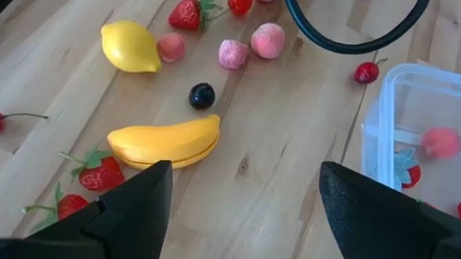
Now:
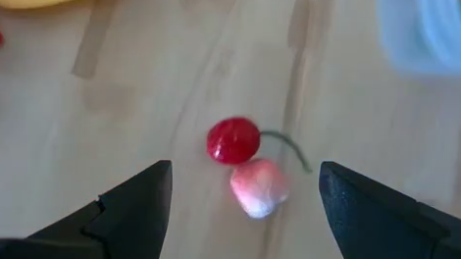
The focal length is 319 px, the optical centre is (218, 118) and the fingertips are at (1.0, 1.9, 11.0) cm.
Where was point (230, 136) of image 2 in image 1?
out of view
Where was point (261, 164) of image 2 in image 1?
out of view
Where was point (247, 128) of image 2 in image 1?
out of view
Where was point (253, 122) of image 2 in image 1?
out of view
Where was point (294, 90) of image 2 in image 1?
[299, 250]
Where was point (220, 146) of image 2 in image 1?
out of view
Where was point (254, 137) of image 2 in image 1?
out of view
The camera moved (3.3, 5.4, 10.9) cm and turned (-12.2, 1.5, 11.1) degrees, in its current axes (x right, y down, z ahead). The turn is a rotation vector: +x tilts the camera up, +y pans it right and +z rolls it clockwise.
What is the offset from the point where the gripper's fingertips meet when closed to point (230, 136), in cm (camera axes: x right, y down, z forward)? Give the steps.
Same point in image 1: out of view, so can't triangulate
Estimated depth ~ 15.1 cm
Right of the camera = (x - centre x) * depth / focal length = (230 - 218) * 15.1 / 319 = 0.6 cm
Down from the camera = (y - centre y) * depth / focal length = (136 - 118) * 15.1 / 319 = 0.9 cm
From the fingertips = (right, down, depth) - fingertips = (0.6, 0.9, 15.1) - (1.0, 1.9, 11.0) = (-0.4, -1.0, 4.1) cm
Between the fingers? no
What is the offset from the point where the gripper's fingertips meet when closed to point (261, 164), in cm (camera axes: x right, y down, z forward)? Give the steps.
Same point in image 1: out of view, so can't triangulate
Estimated depth ~ 15.1 cm
Right of the camera = (x - centre x) * depth / focal length = (261 - 218) * 15.1 / 319 = 2.0 cm
Down from the camera = (y - centre y) * depth / focal length = (164 - 118) * 15.1 / 319 = 2.2 cm
From the fingertips = (right, down, depth) - fingertips = (2.0, 2.2, 15.1) - (1.0, 1.9, 11.0) = (1.0, 0.3, 4.1) cm
Between the fingers? no
